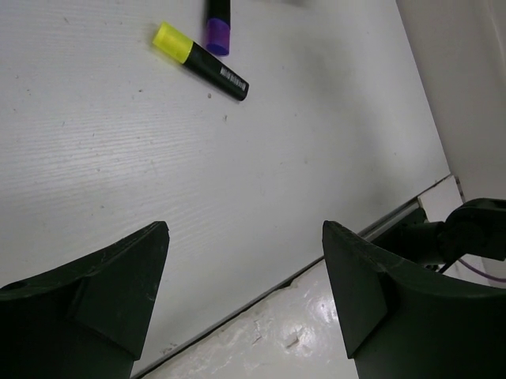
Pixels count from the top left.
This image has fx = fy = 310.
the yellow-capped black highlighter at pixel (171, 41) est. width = 2.3 cm.
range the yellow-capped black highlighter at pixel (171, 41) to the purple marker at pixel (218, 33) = 6.0 cm.
